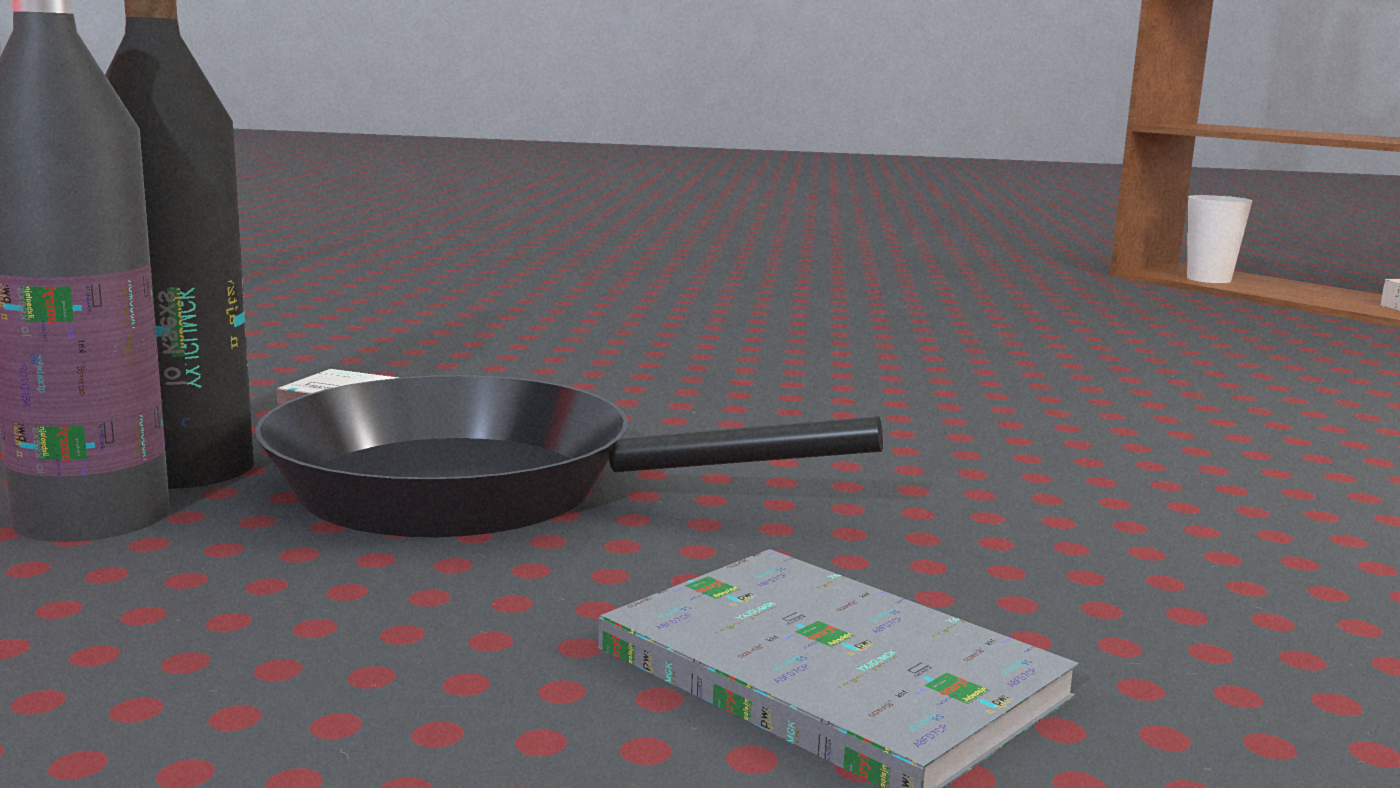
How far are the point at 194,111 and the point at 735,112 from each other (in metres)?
3.16

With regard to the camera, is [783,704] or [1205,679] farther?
[1205,679]

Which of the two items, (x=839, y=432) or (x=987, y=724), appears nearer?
(x=987, y=724)

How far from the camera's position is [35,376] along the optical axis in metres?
0.72

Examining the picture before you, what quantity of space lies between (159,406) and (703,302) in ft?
2.66

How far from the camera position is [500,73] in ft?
12.75

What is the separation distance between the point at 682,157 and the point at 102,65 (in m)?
1.92

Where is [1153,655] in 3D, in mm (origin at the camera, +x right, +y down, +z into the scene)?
(229, 132, 645)

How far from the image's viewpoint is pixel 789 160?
3.52 metres

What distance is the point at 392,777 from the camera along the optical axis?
0.52 meters

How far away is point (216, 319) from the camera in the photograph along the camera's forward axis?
32.43 inches

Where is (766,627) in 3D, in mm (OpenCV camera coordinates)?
(32, 113, 622)

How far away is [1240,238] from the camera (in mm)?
1696

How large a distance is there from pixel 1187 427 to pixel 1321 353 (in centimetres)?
39.2

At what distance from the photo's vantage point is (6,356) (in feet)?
2.35

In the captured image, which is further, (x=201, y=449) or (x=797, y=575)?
(x=201, y=449)

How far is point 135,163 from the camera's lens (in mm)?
729
